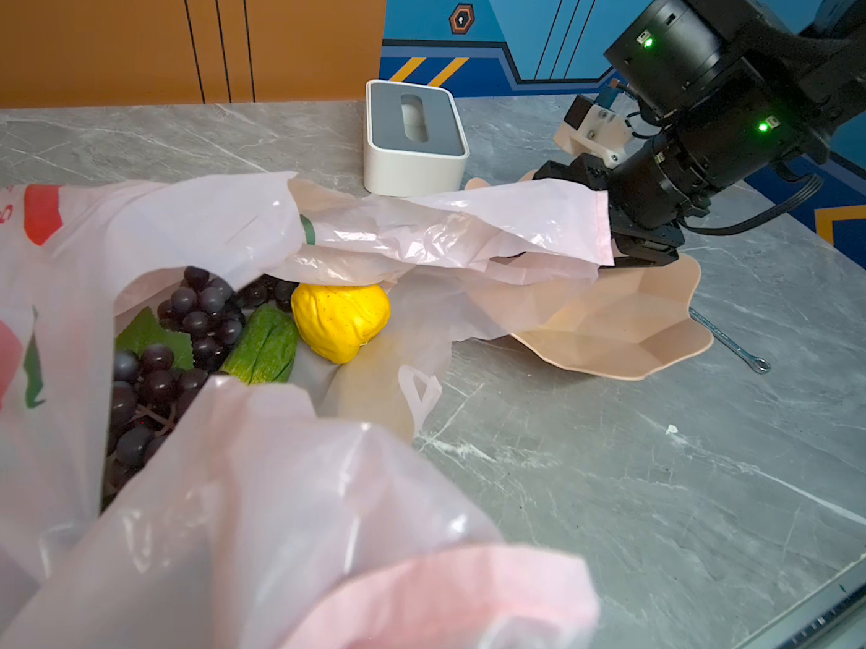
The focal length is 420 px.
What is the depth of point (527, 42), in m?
0.76
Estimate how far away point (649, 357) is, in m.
0.37
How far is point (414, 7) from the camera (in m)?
0.64
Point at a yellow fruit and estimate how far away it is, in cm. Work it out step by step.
Location: (339, 316)
Endpoints: (296, 323), (385, 324)
Apparent span = sqrt((385 - 296)**2 + (324 - 323)**2) = 89 px
Real span ~ 6.7 cm
Distance = focal length * real span / apparent span = 420 * 6.7 / 89 = 31.6 cm
